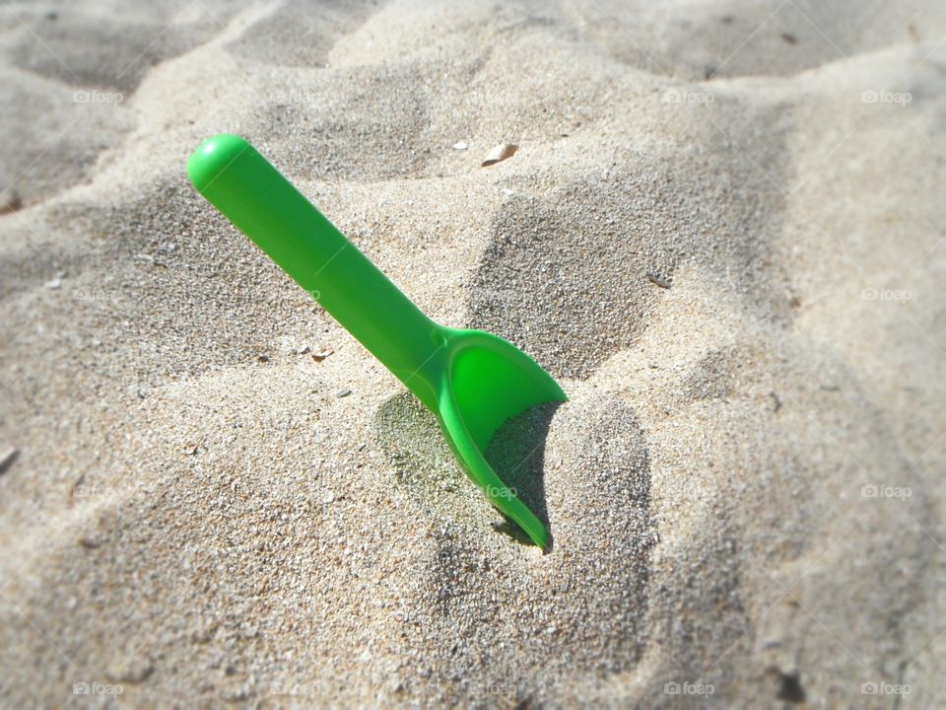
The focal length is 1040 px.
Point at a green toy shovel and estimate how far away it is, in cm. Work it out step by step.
Position in the image: (382, 314)
Endpoints: (202, 145), (548, 538)
Apparent size = √((548 − 202)² + (538 − 145)²) = 524 px
True size ≈ 15.0 cm
Distance from the camera = focal length × true size ÷ apparent size = 1040 × 15.0 ÷ 524 = 29.8 cm
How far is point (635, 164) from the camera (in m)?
0.411
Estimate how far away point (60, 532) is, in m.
0.283
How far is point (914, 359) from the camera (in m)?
0.369
